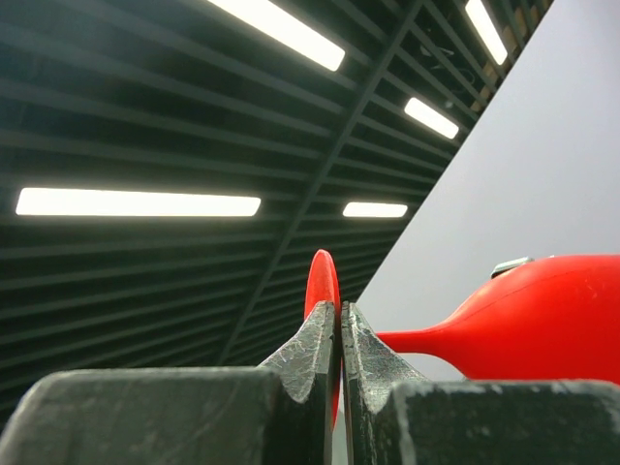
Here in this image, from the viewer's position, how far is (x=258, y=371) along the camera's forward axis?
0.113 ft

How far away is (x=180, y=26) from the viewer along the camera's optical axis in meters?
1.512

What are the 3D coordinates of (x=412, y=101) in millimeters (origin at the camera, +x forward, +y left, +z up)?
(2862, -709, 905)

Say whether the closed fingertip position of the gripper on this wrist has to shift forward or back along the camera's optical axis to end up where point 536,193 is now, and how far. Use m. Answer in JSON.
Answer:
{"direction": "forward", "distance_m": 0.577}

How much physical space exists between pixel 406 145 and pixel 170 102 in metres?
2.014

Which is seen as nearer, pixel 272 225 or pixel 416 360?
pixel 416 360

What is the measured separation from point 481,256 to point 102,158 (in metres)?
1.422

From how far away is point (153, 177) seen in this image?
1842mm

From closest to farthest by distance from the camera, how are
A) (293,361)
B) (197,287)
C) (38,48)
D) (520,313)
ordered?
(293,361) → (520,313) → (38,48) → (197,287)

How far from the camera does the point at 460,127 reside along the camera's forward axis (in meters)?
3.661

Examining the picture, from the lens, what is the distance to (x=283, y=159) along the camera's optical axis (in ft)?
7.735

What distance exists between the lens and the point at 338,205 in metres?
3.081

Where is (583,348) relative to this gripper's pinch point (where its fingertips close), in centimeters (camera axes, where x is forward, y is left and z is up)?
(0.6, -9.6, -1.7)

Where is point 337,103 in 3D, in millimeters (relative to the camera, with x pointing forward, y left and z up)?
(2335, -157, 715)

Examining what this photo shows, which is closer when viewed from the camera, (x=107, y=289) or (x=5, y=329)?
(x=5, y=329)

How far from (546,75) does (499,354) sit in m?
0.714

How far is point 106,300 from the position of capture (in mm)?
2046

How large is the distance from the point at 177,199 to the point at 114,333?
85.3cm

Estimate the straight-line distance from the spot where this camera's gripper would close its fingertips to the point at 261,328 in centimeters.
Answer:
341.1

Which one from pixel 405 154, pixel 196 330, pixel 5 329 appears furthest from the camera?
pixel 405 154

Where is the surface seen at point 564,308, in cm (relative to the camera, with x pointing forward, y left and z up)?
(15.8, -10.1, -3.0)

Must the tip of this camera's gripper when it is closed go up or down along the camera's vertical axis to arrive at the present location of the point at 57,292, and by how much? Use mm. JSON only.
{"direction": "down", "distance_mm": 228}

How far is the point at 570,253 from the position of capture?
2.285ft

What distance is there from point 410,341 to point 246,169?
2.013m

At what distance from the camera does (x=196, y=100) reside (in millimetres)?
1742

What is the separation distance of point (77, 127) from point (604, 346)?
167.7 cm
